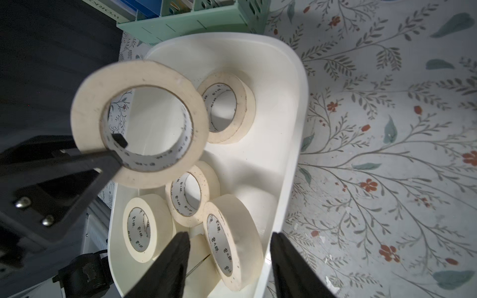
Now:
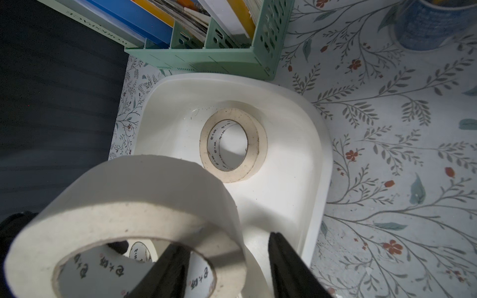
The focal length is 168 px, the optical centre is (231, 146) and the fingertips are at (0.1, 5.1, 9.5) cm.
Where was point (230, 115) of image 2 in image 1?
[220, 79]
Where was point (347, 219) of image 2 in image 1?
[328, 166]
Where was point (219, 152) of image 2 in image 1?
[211, 119]
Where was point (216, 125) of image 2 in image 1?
[207, 90]
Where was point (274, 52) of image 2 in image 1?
[260, 16]
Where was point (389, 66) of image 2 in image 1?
[365, 19]
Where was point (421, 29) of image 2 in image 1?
out of view
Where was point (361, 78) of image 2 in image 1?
[340, 33]
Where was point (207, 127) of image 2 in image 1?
[199, 91]
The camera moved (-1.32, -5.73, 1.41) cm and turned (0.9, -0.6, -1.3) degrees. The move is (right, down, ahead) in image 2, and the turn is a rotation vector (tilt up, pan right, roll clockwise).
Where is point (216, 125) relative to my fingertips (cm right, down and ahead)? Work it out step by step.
Match in image 1: (207, 90)
Lens distortion: small, but non-square pixels can throw off triangulation
Depth by eye ~ 29.4 cm
Right of the camera ~ -2.5 cm
Down from the camera ~ -3.4 cm
From the fingertips = (right, down, depth) - fingertips = (-2.5, -3.4, 29.4) - (0.1, 5.1, 9.5) = (-2.6, -8.5, 19.9) cm
Between the fingers? no
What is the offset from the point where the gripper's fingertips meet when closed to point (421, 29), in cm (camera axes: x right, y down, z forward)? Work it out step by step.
Match in image 1: out of view, so can't triangulate
Depth by eye ~ 17.0 cm
Right of the camera ~ 19.4 cm
Down from the camera ~ -11.0 cm
From the fingertips = (right, down, depth) - fingertips = (19.4, -11.0, 17.0) - (0.1, 5.1, 9.5) = (19.3, -16.1, 7.5) cm
Between the fingers? no
